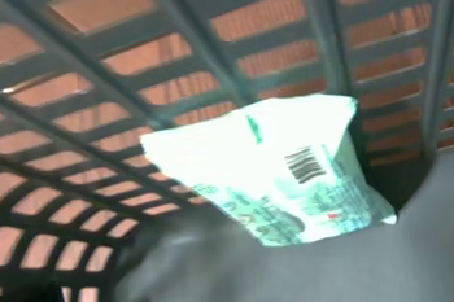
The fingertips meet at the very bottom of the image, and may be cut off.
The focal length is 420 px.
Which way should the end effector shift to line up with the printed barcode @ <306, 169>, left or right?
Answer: Right
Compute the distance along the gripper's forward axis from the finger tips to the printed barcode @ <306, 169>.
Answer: About 7.4 centimetres
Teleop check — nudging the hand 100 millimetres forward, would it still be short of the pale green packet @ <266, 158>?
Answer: No
